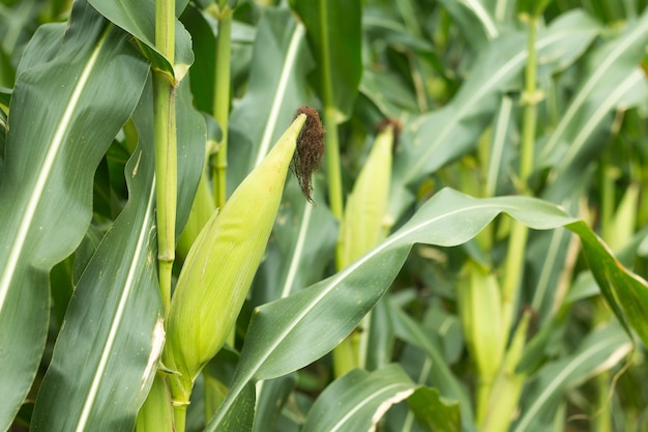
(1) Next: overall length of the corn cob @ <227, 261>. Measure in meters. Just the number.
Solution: 0.29
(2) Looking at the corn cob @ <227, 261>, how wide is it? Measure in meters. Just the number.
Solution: 0.06
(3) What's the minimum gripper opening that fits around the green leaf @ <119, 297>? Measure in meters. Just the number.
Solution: 0.08
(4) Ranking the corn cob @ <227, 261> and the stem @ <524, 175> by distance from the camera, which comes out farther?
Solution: stem
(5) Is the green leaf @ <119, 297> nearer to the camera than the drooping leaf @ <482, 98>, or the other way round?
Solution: green leaf
